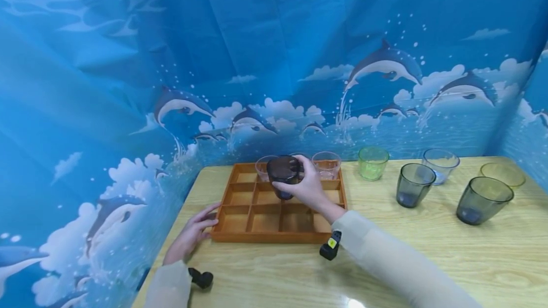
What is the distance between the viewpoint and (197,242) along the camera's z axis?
0.613m

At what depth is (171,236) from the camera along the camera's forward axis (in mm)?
652

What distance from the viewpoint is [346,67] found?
0.567 m

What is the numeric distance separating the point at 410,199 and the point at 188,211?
2.034 feet

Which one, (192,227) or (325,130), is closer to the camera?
(192,227)

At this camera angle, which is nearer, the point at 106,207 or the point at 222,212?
the point at 106,207

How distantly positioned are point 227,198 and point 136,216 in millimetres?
249

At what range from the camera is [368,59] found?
557mm

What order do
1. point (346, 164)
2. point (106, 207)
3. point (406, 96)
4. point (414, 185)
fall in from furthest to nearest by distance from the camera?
1. point (346, 164)
2. point (406, 96)
3. point (414, 185)
4. point (106, 207)

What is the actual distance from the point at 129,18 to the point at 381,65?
1.899 feet

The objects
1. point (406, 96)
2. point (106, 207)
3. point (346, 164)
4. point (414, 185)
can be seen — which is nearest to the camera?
point (106, 207)

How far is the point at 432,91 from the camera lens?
0.608 m

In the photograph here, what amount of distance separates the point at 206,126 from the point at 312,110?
1.100 ft

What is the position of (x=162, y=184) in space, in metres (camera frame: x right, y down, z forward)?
(-0.309, 0.092, 0.661)

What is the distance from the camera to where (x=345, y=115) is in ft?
2.159

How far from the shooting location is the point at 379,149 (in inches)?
27.91

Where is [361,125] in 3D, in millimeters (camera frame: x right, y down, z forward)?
(260, -93, 685)

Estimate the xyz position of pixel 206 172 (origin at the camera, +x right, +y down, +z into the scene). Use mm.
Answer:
(-240, 73, 837)

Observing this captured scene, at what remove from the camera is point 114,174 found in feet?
1.628

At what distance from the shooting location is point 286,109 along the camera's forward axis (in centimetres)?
65.7

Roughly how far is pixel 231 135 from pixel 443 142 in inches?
26.05

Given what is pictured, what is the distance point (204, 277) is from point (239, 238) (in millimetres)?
117

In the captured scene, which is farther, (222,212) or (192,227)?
(222,212)
